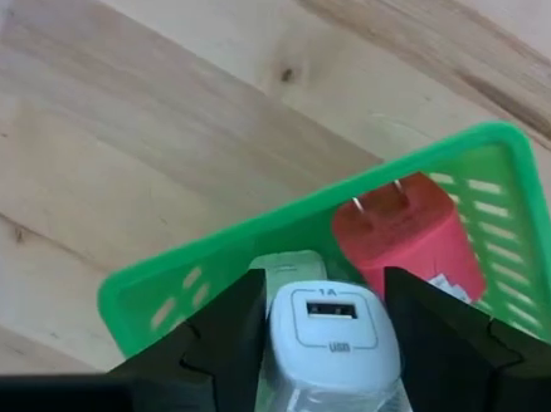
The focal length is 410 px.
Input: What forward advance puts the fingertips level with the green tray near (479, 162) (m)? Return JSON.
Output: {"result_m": 0.012}
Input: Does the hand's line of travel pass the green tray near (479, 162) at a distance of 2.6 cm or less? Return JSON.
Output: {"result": false}
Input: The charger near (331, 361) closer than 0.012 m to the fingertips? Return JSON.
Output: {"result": false}
